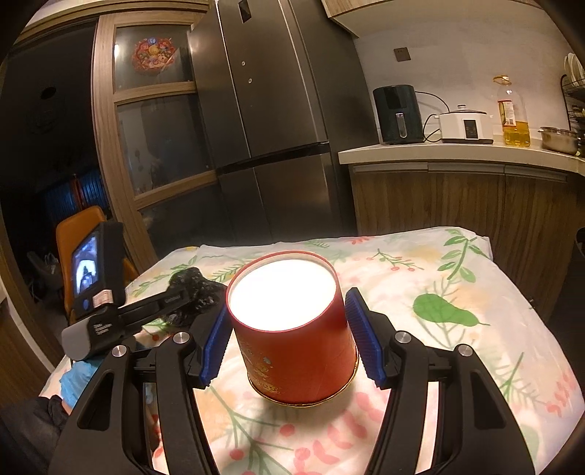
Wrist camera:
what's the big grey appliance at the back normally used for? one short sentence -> It keeps food and drinks cold.
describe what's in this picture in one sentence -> A black gripper is around a red container with a white top on a table with a floral cloth, with a large grey fridge and a kitchen counter behind it.
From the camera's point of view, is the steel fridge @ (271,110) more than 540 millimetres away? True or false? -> True.
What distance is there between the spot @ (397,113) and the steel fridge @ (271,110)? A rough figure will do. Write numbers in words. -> Five hundred seventy-one millimetres.
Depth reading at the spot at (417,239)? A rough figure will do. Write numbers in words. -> Four hundred millimetres.
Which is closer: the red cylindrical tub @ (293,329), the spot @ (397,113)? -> The red cylindrical tub.
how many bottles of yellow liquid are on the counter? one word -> One
